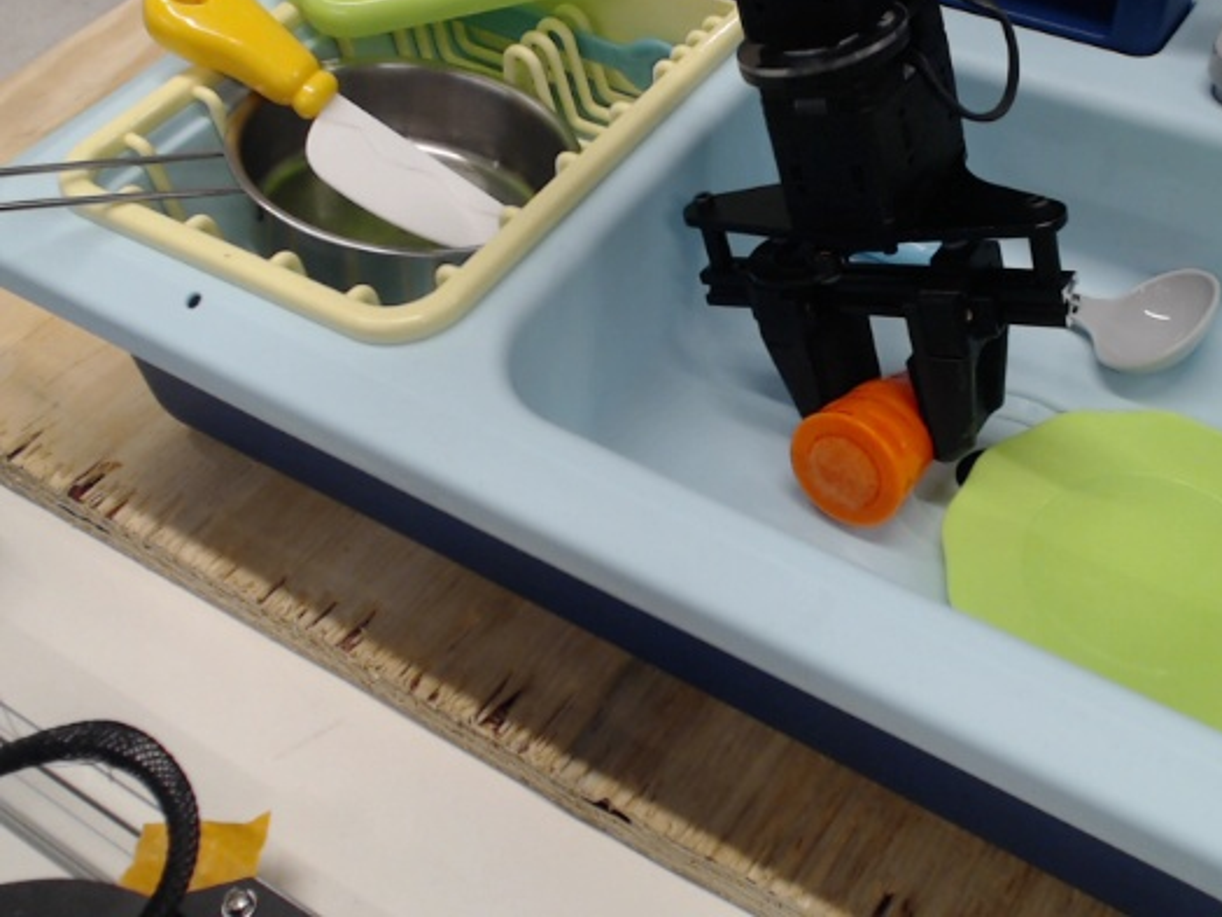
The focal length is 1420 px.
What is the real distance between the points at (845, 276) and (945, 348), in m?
0.035
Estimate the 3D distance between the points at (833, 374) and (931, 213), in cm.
5.9
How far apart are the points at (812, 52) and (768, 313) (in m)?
0.074
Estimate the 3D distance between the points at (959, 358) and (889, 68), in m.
0.069
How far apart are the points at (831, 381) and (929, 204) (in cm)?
5.9
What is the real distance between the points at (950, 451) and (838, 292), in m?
0.049
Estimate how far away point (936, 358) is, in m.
0.338
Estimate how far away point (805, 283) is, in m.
0.357
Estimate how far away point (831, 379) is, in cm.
37.1
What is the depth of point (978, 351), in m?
0.337
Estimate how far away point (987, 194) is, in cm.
33.3
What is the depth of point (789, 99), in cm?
32.3
